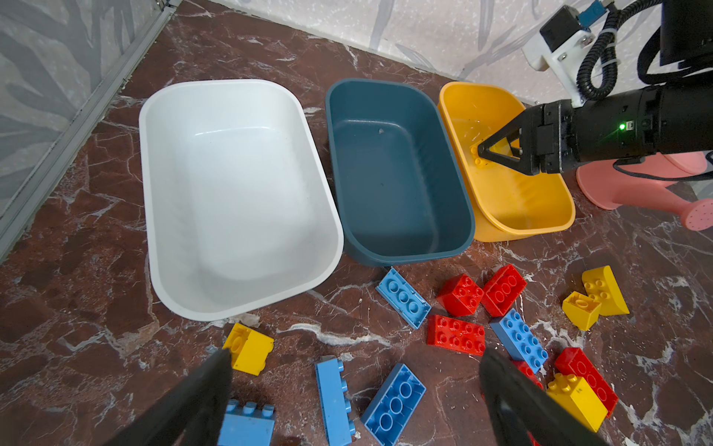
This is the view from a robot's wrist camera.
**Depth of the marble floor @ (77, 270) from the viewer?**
24.2 centimeters.

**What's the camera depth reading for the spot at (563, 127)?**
24.9 centimeters.

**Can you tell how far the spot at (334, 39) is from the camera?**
49.4 centimeters.

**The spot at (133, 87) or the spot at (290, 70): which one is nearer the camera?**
The spot at (133, 87).

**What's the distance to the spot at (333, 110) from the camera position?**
35.3 centimeters.

